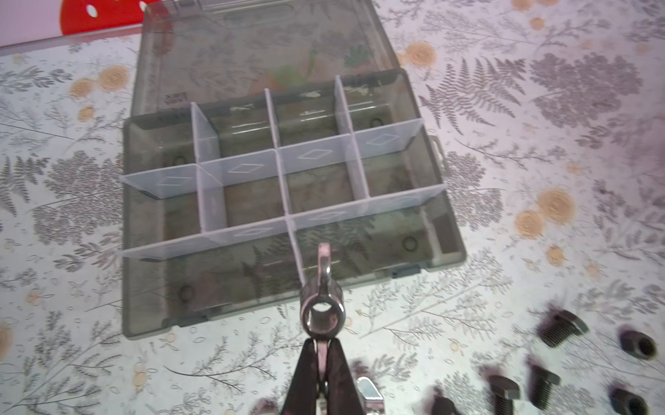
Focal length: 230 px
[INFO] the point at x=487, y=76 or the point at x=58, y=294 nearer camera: The point at x=58, y=294.
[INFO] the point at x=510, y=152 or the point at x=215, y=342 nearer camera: The point at x=215, y=342.
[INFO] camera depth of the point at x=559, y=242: 10.0 inches.
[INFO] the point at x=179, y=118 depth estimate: 9.7 inches.
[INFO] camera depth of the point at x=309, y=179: 10.7 inches.
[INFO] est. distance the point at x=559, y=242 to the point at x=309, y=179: 11.1 inches.
